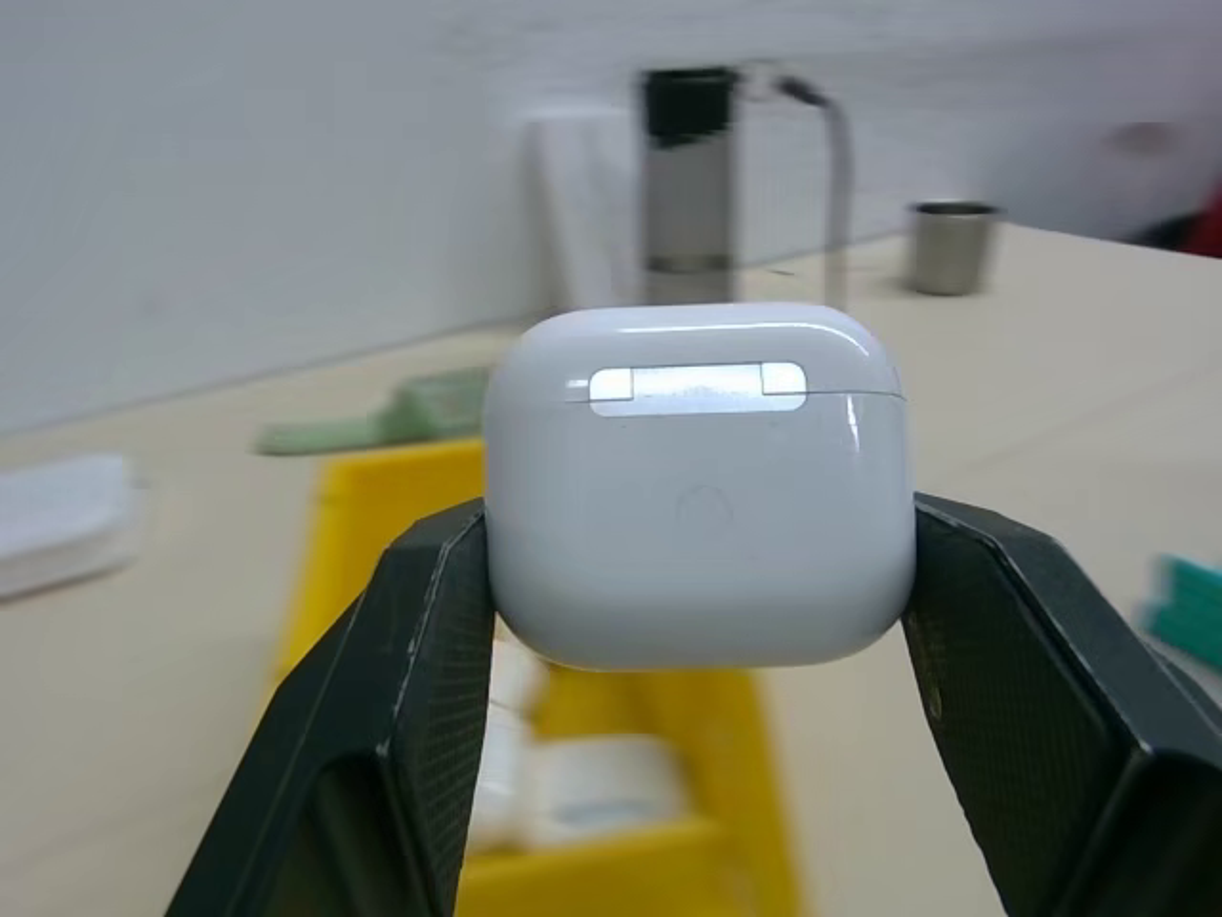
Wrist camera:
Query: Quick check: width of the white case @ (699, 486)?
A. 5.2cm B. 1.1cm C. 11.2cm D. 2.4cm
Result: A.
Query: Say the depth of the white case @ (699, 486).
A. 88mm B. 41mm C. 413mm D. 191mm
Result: A.
